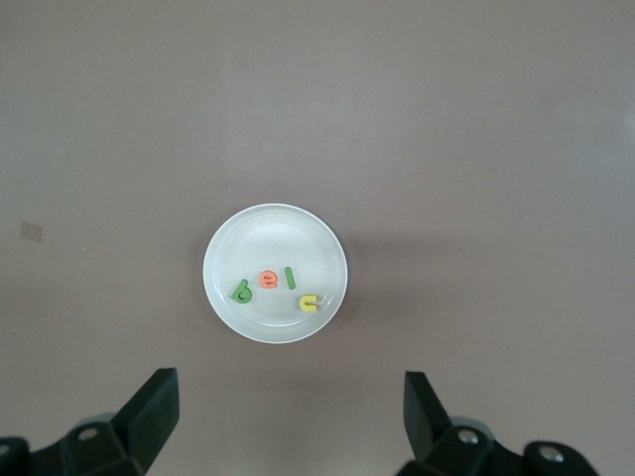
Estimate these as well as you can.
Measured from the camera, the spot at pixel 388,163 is 21 in away.
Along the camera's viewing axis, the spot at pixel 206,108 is 20 in out.
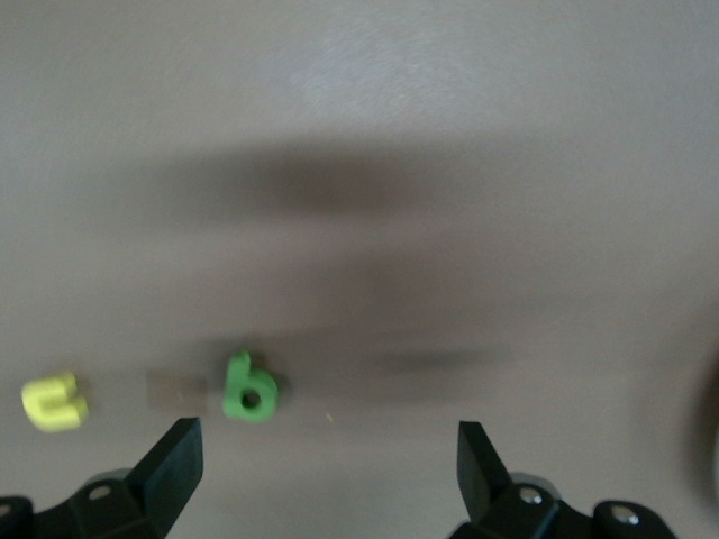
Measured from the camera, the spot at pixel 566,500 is 9 in away.
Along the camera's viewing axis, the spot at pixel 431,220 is 7 in out.
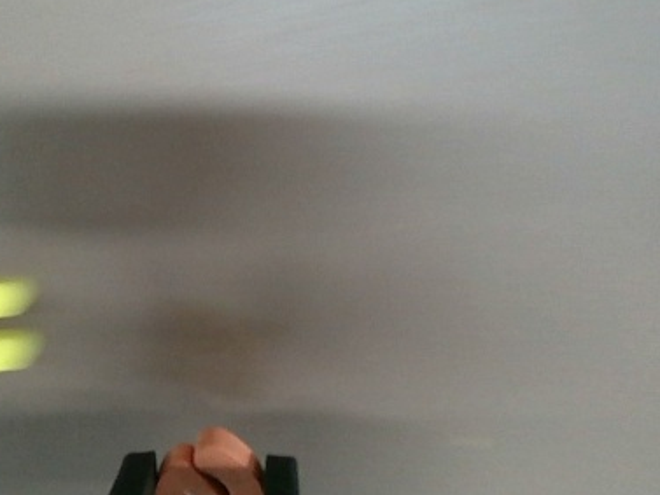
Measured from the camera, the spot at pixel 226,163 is 7 in away.
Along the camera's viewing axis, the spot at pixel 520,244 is 7 in out.
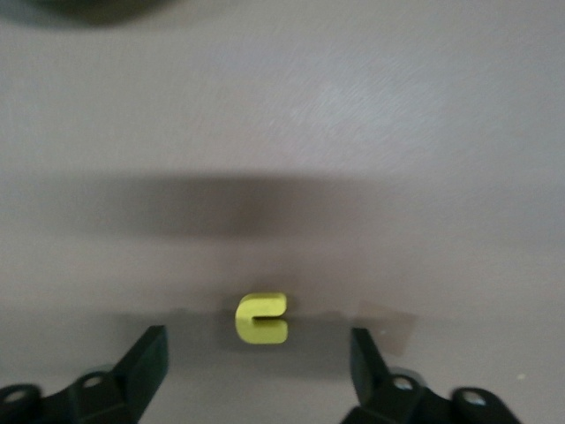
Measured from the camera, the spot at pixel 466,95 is 6 in away.
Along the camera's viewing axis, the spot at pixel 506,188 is 6 in out.
